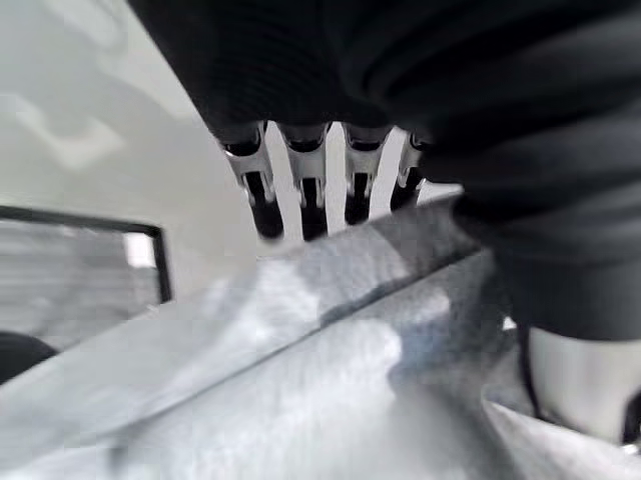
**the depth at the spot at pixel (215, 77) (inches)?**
3.2in

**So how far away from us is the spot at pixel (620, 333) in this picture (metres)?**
0.085m

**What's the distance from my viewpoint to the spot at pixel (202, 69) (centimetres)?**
7.9cm

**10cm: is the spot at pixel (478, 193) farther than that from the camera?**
no

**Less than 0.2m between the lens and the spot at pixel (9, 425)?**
yes

